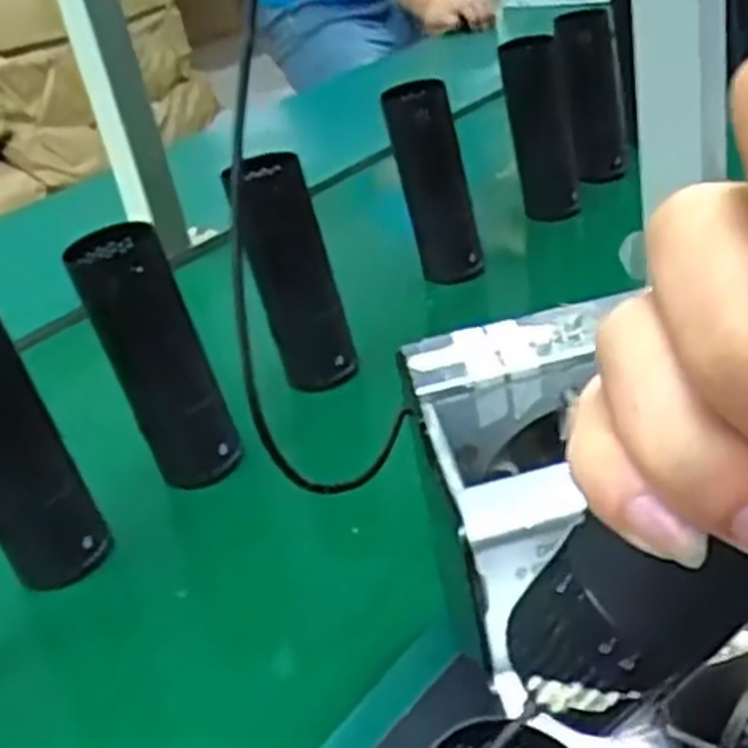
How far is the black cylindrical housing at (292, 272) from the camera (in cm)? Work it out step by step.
Edge pixels: (259, 154), (329, 389)
Actual size: about 17.2 cm
Size in pixels = sqrt((329 - 259)^2 + (389 - 154)^2) = 245 px
Focal length: about 930 px
Distance = focal length * actual size / size in pixels = 930 * 17.2 / 245 = 65.3 cm
